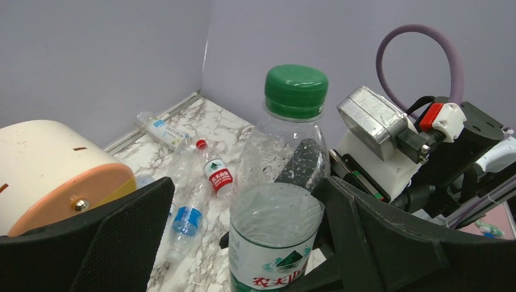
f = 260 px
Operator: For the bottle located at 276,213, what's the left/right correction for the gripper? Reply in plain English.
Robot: 0.017 m to the right to line up with the bottle located at 276,213.
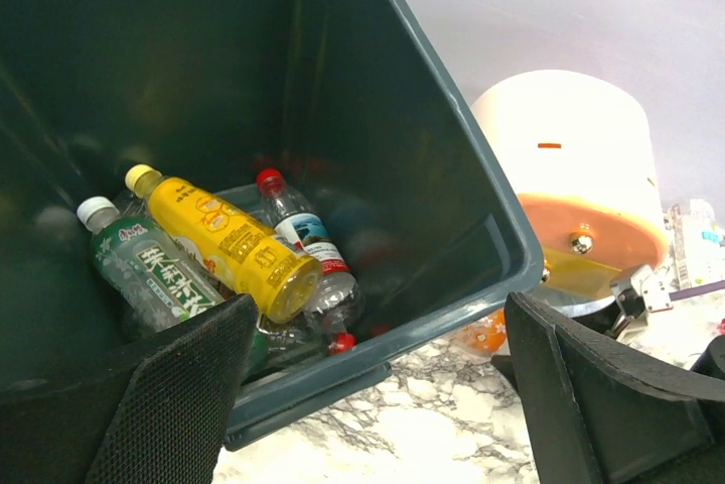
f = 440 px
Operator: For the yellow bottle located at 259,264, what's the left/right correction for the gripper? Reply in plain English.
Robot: 0.109 m to the left to line up with the yellow bottle located at 259,264.
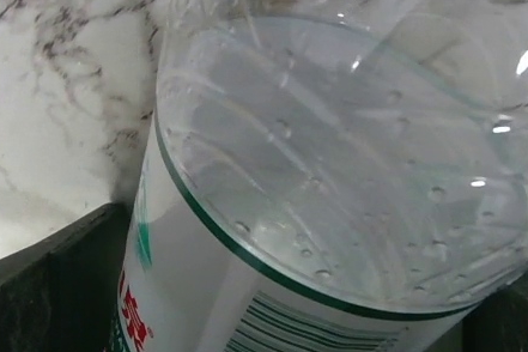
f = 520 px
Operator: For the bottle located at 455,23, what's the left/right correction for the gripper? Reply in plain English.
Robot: 0.039 m to the right to line up with the bottle located at 455,23.
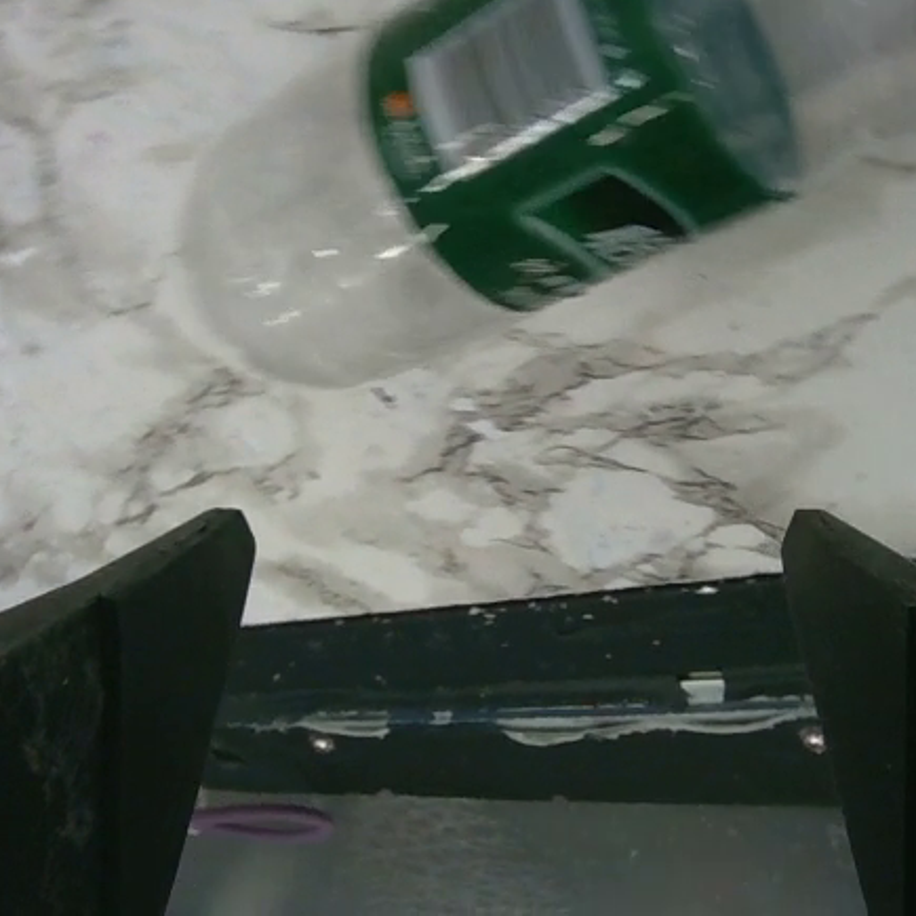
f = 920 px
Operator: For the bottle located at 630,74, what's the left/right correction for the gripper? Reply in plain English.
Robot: 0.018 m to the right to line up with the bottle located at 630,74.
